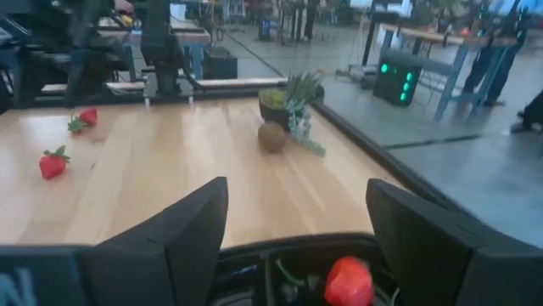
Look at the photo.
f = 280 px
The distance of the surface at (33, 204) from the surface at (388, 75) is about 346.0 centimeters.
The surface at (23, 133) appears at a camera distance of 51.9 centimeters.
Measured from the camera, the surface at (33, 204) is 35.6 centimeters away.
